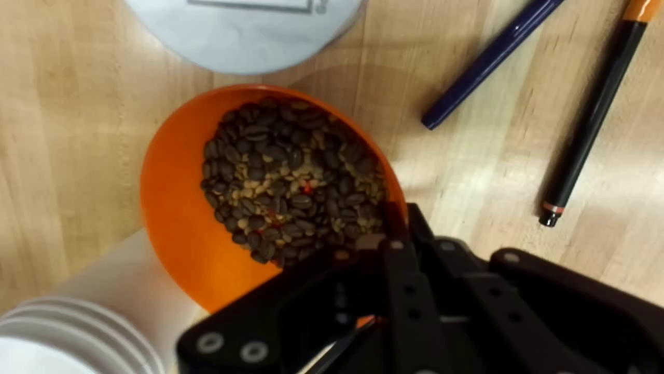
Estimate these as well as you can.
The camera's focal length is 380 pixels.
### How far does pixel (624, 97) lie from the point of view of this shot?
About 187 mm.

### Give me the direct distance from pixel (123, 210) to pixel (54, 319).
About 120 mm.

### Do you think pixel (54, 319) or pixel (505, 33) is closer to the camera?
Pixel (54, 319).

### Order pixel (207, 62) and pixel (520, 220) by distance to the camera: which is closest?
Pixel (207, 62).

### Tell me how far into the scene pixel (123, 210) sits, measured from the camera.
About 253 mm.

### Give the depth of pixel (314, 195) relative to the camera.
About 192 mm.

